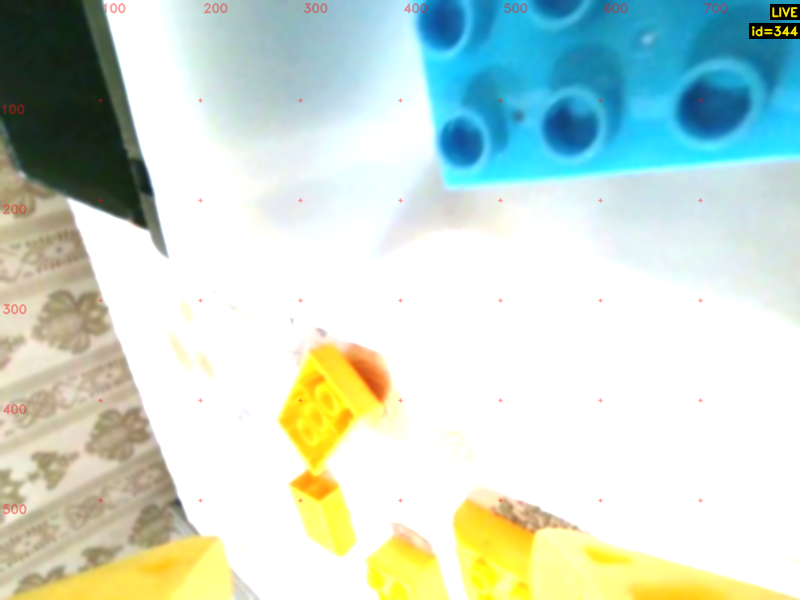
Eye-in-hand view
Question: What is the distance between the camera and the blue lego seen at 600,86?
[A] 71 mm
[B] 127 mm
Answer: [A] 71 mm

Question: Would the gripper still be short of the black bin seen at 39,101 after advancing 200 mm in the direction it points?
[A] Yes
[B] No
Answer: [B] No

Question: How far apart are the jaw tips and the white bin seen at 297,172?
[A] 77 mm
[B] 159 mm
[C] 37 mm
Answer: [A] 77 mm

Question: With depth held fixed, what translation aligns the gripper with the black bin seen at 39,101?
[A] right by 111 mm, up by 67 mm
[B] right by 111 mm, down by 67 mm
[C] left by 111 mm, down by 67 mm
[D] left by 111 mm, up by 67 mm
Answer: [D] left by 111 mm, up by 67 mm

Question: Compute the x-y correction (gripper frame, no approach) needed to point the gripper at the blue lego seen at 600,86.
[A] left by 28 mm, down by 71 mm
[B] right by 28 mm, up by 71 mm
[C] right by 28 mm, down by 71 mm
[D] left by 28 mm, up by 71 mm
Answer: [B] right by 28 mm, up by 71 mm

